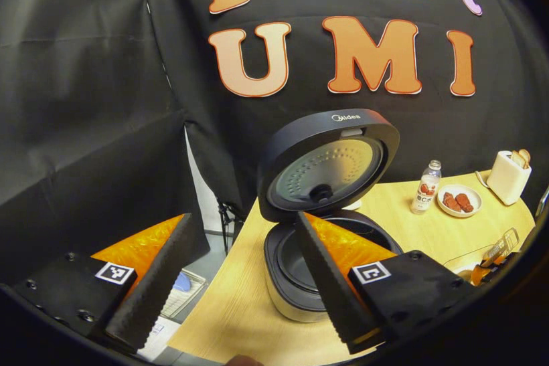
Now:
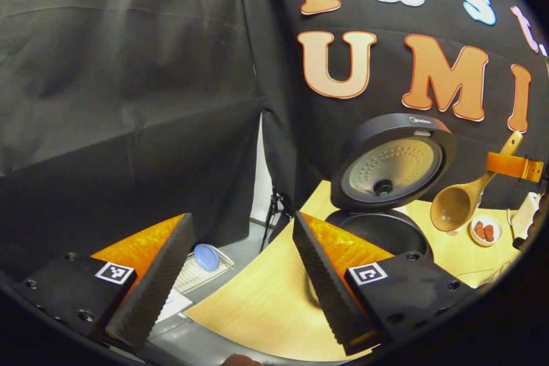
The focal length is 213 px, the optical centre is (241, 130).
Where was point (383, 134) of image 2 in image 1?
[304, 142]
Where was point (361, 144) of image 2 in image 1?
[275, 161]
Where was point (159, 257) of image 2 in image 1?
on the gripper
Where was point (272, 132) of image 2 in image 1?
[200, 143]
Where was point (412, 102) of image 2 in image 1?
[338, 87]
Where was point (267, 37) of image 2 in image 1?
[176, 45]
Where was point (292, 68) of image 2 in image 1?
[208, 73]
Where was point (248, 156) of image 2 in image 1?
[181, 173]
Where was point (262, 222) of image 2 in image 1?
[219, 232]
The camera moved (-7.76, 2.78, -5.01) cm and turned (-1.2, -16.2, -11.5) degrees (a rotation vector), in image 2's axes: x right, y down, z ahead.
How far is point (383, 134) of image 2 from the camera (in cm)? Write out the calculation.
In image 1: (304, 142)
Lens distortion: too large to triangulate
Depth ≈ 25.6 cm
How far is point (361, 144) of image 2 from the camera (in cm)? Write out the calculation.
In image 1: (275, 161)
Lens distortion: too large to triangulate
Depth ≈ 27.9 cm
